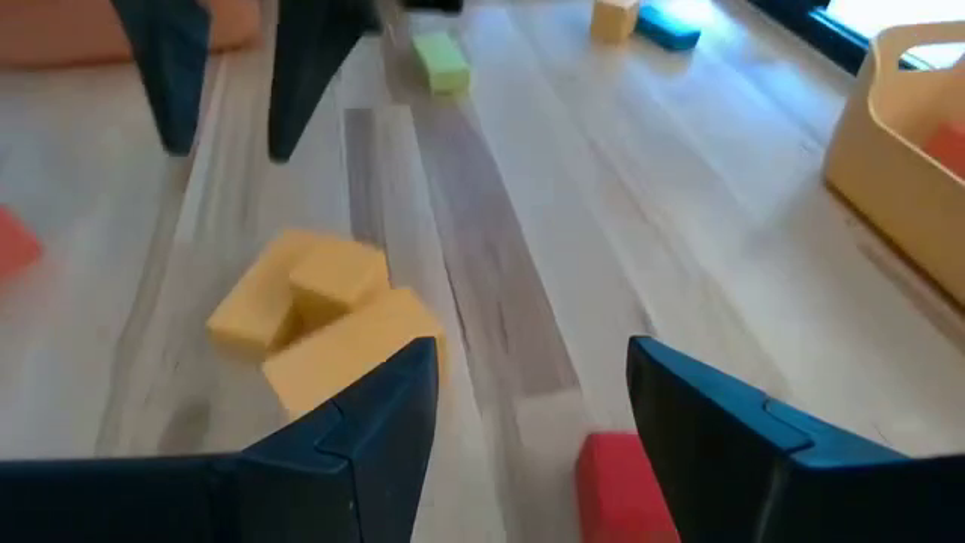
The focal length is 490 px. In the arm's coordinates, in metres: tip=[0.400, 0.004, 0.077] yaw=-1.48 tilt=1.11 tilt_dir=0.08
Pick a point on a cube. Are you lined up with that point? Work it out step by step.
Cube: at (340, 278)
Where the gripper would land, going straight down: (515, 494)
Offset right in the image ~ -0.072 m
Offset up in the image ~ 0.071 m
Image right, in the arm's axes = (cos(yaw), sin(yaw)) = (cos(-1.48), sin(-1.48)) = (0.091, -0.996)
Image up, in the arm's axes = (-sin(yaw), cos(yaw)) = (0.996, 0.091)
Move = offset right * image right + offset up * image up = -0.072 * (0.091, -0.996) + 0.071 * (0.996, 0.091) = (0.064, 0.078) m
Target = tip + move = (0.400, 0.004) + (0.064, 0.078) = (0.464, 0.082) m
Length of the move = sqrt(0.064**2 + 0.078**2) = 0.101 m
Lined up (within 0.02 m)? 0.101 >= 0.02, so no
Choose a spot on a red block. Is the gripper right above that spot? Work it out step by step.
Red block: at (624, 515)
Where the gripper would land, going straight down: (515, 494)
Offset right in the image ~ 0.030 m
Offset up in the image ~ -0.015 m
Image right, in the arm's axes = (cos(yaw), sin(yaw)) = (cos(-1.48), sin(-1.48)) = (0.091, -0.996)
Image up, in the arm's axes = (-sin(yaw), cos(yaw)) = (0.996, 0.091)
Move = offset right * image right + offset up * image up = 0.030 * (0.091, -0.996) + (-0.015) * (0.996, 0.091) = (-0.012, -0.031) m
Target = tip + move = (0.400, 0.004) + (-0.012, -0.031) = (0.388, -0.027) m
Length of the move = sqrt((-0.012)**2 + (-0.031)**2) = 0.033 m
Lined up (within 0.02 m)? 0.033 >= 0.02, so no
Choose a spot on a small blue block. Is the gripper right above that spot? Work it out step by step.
Small blue block: at (674, 35)
Where the gripper would land, going straight down: (515, 494)
Offset right in the image ~ 0.138 m
Offset up in the image ~ 0.363 m
Image right, in the arm's axes = (cos(yaw), sin(yaw)) = (cos(-1.48), sin(-1.48)) = (0.091, -0.996)
Image up, in the arm's axes = (-sin(yaw), cos(yaw)) = (0.996, 0.091)
Move = offset right * image right + offset up * image up = 0.138 * (0.091, -0.996) + 0.363 * (0.996, 0.091) = (0.374, -0.104) m
Target = tip + move = (0.400, 0.004) + (0.374, -0.104) = (0.774, -0.100) m
Length of the move = sqrt(0.374**2 + (-0.104)**2) = 0.388 m
Lined up (within 0.02 m)? 0.388 >= 0.02, so no
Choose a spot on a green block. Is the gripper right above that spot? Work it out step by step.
Green block: at (441, 55)
Where the gripper would land, going straight down: (515, 494)
Offset right in the image ~ -0.050 m
Offset up in the image ~ 0.301 m
Image right, in the arm's axes = (cos(yaw), sin(yaw)) = (cos(-1.48), sin(-1.48)) = (0.091, -0.996)
Image up, in the arm's axes = (-sin(yaw), cos(yaw)) = (0.996, 0.091)
Move = offset right * image right + offset up * image up = -0.050 * (0.091, -0.996) + 0.301 * (0.996, 0.091) = (0.295, 0.077) m
Target = tip + move = (0.400, 0.004) + (0.295, 0.077) = (0.695, 0.081) m
Length of the move = sqrt(0.295**2 + 0.077**2) = 0.305 m
Lined up (within 0.02 m)? 0.305 >= 0.02, so no
